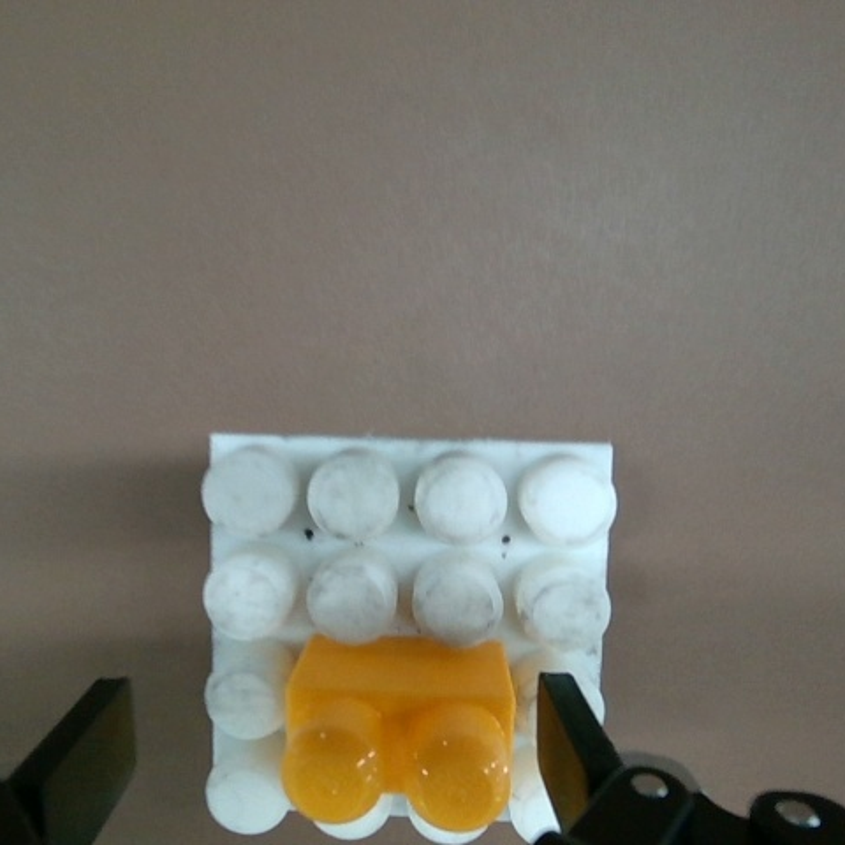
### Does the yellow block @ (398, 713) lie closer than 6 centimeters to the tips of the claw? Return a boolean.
true

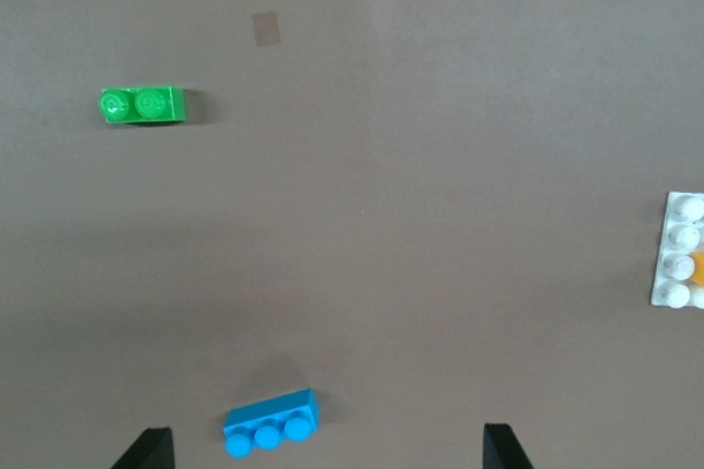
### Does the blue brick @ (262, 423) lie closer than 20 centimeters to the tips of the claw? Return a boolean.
false

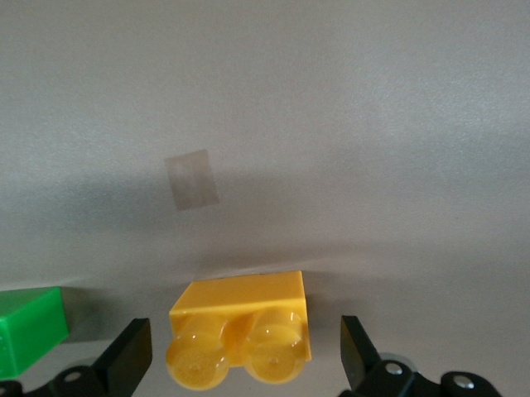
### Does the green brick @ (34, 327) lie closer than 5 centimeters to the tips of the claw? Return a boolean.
false

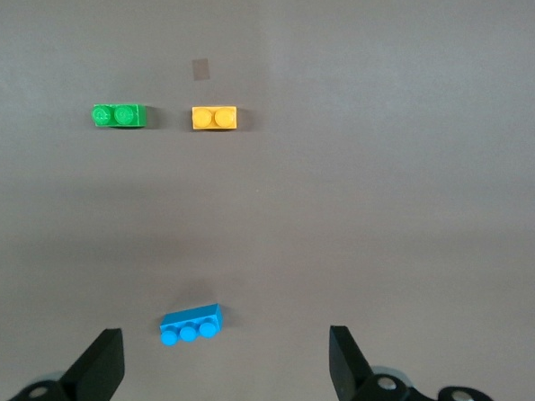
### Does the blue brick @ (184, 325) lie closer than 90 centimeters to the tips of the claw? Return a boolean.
true

